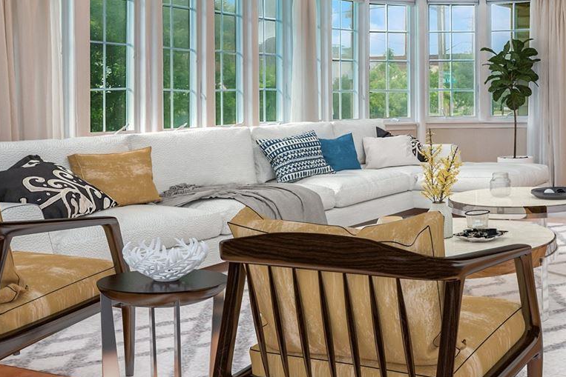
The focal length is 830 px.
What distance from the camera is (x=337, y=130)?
7351mm

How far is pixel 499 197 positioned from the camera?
512cm

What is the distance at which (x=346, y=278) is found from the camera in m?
2.08

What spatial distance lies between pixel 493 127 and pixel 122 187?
5.30 meters

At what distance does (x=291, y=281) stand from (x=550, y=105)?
22.8 ft

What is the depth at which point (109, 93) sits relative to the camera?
5812 millimetres

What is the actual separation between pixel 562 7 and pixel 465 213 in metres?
4.22

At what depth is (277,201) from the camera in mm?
5352

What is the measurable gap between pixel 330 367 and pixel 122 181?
2955 mm

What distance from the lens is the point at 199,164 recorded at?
5.79m

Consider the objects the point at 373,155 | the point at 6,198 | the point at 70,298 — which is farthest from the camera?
the point at 373,155

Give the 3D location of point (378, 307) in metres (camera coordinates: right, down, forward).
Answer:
(0.24, 0.29, 2.08)

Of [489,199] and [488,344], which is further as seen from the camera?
[489,199]

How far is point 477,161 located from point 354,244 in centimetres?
735

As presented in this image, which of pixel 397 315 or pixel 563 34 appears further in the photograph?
pixel 563 34

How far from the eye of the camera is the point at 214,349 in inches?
109

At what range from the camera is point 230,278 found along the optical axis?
2322 mm

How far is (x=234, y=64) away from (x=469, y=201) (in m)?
2.74

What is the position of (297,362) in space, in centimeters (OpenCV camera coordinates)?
(5, 46, 226)

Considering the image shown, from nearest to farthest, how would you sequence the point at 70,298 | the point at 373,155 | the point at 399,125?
the point at 70,298
the point at 373,155
the point at 399,125

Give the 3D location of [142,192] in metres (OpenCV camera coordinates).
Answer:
(-0.81, 0.02, 5.00)

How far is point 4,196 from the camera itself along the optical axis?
4.20 metres
